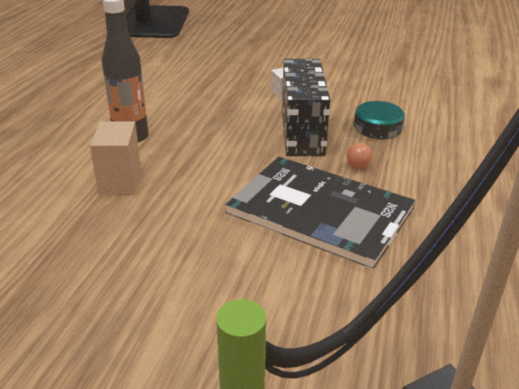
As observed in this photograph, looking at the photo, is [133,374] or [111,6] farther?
[111,6]

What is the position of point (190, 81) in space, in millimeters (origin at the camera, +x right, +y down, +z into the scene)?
(-140, -229, 1188)

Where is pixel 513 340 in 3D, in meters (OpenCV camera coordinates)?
(0.276, 0.159, 0.640)

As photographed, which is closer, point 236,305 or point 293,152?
point 236,305

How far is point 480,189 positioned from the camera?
0.384 meters

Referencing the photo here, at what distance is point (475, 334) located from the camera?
49.3cm

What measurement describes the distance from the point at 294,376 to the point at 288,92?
0.588 metres

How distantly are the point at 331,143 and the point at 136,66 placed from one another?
13.39 inches

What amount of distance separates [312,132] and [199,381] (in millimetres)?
463

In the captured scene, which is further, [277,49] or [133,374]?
[277,49]

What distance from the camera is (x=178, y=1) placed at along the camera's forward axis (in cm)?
162.5

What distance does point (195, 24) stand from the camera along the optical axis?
1468mm

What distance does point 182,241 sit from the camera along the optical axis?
0.774 meters

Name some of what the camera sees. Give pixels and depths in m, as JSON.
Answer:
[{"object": "can", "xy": [379, 119], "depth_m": 0.985}, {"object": "box", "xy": [305, 107], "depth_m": 0.902}]

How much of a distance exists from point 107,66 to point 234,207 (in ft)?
1.012

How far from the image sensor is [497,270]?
45.1 centimetres

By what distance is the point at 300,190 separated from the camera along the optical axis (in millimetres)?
848

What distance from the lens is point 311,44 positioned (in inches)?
53.60
